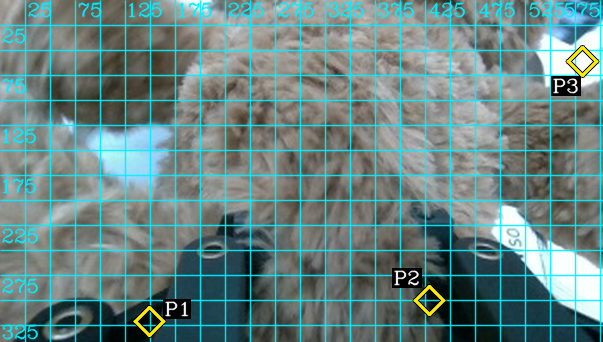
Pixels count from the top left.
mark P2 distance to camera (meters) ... 0.074
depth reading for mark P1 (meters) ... 0.065
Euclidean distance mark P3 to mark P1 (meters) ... 0.510
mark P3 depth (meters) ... 0.423
